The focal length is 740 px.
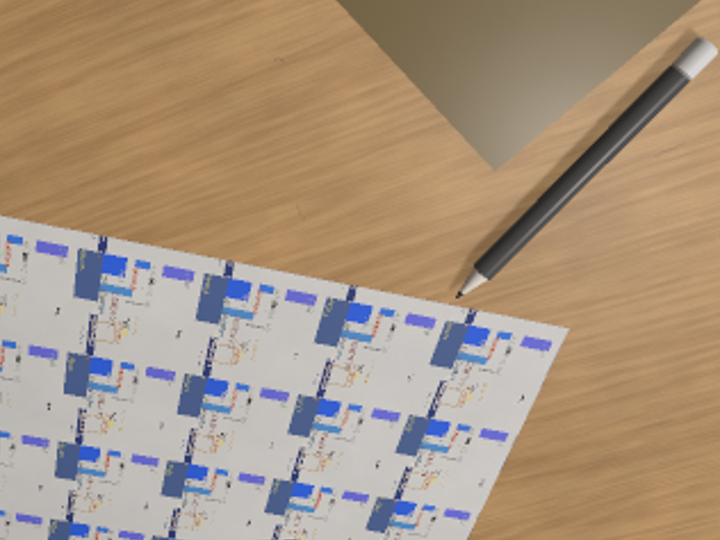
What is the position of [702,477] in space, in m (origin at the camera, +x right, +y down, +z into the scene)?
(0.172, 0.105, 0.399)

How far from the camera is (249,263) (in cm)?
31.8

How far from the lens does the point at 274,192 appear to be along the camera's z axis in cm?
30.4

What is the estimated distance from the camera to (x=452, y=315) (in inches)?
13.36

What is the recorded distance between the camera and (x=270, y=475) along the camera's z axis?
376 mm

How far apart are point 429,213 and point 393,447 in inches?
5.03

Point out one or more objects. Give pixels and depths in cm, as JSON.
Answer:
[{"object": "pen", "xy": [591, 162], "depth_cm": 30.1}]

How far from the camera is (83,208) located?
0.979ft

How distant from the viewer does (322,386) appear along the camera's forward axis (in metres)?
0.35

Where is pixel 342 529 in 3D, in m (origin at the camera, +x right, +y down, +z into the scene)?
(-0.010, 0.139, 0.398)

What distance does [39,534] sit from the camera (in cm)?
38.4

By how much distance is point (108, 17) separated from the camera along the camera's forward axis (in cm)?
26.4

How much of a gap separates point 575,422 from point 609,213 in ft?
0.37
